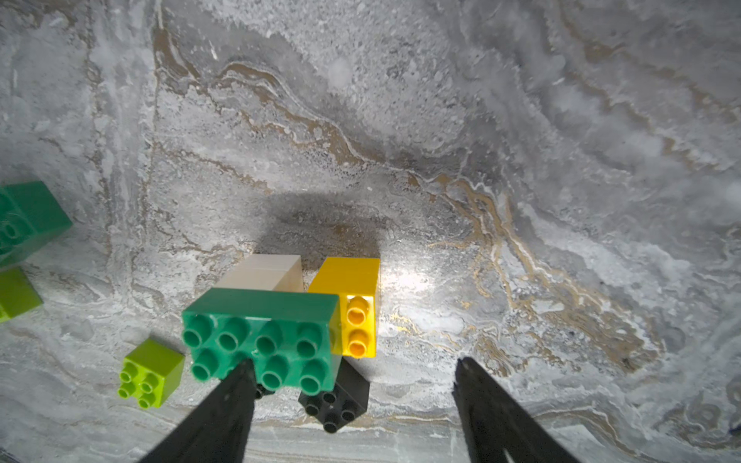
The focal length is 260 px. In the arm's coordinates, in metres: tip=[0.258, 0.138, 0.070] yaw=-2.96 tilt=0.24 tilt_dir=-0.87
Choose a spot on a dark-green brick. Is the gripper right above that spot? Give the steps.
Dark-green brick: pixel (263, 340)
Where the gripper would land: (366, 334)
Offset right in the picture ~ -0.040 m
Offset up in the picture ~ 0.006 m, ignoring height (the point only appears below the landing spot because of the viewpoint)
Picture right, in the arm's axes = (cos(yaw), sin(yaw)) = (cos(-2.96), sin(-2.96)) = (-0.984, -0.181)
Picture up, in the arm's axes = (-sin(yaw), cos(yaw)) = (0.181, -0.984)
Move = offset right * picture right + offset up * picture up = -0.040 * (-0.984, -0.181) + 0.006 * (0.181, -0.984) = (0.040, 0.001) m
Goal = tip + move = (0.258, 0.138) + (0.040, 0.001) = (0.298, 0.139) m
Distance to move = sqrt(0.040**2 + 0.001**2) = 0.040 m
Lined up (within 0.02 m)? 0.040 >= 0.02, so no
